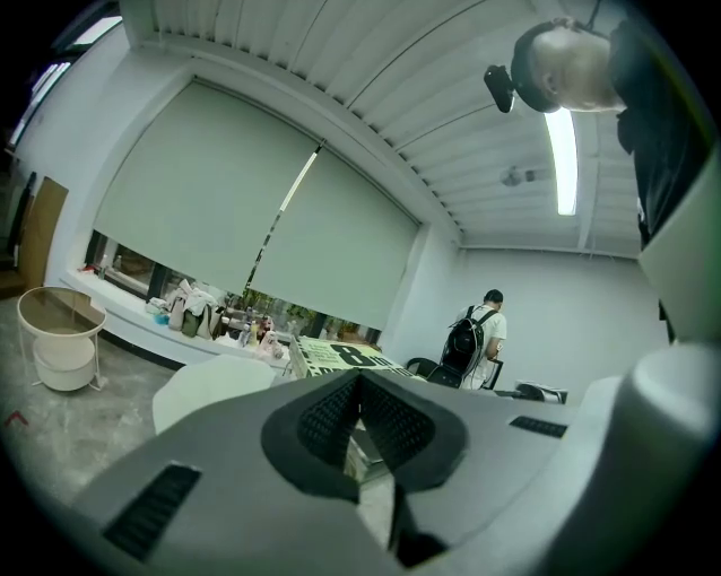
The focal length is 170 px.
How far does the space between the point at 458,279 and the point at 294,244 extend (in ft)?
8.74

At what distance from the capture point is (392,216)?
2175 mm

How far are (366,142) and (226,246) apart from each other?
171.9cm

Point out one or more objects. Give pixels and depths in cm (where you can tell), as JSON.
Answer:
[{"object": "book", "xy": [339, 357], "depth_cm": 26.1}, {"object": "backpack", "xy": [478, 338]}]

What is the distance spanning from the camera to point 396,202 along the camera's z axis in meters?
2.15

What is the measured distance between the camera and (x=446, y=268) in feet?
8.87

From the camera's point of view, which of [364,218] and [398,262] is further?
[398,262]

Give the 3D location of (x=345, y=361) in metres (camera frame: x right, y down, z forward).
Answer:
(-0.024, 0.115, 0.250)

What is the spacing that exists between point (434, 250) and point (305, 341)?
257.5cm

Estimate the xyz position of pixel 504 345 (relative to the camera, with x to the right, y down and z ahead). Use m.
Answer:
(2.092, 0.833, 1.977)

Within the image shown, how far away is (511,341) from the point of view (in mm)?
1923

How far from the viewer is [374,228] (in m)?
2.05

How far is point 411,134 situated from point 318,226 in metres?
1.41

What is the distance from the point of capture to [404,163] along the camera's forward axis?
1.76 m

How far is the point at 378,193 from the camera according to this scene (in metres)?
2.00

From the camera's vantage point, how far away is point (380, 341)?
236.5 centimetres

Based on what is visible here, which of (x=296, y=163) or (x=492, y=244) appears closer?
(x=296, y=163)
